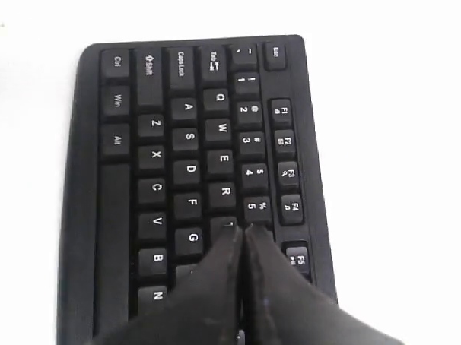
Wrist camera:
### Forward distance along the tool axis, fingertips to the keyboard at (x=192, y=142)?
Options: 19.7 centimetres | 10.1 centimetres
10.1 centimetres

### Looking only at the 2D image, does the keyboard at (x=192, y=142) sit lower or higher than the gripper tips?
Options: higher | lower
higher

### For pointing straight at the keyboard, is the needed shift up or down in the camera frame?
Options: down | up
up

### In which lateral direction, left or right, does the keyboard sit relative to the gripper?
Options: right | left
left

